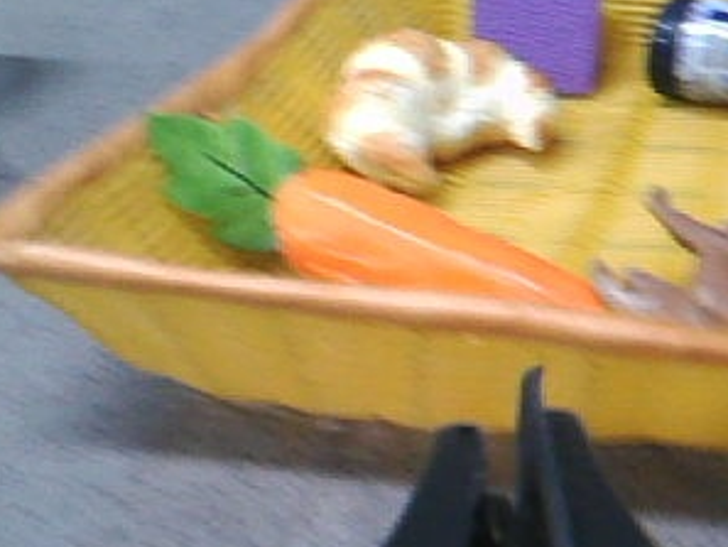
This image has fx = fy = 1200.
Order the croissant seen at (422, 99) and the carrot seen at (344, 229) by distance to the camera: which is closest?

the carrot

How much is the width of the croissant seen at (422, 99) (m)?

0.095 m

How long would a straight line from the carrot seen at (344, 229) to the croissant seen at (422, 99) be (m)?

0.116 m

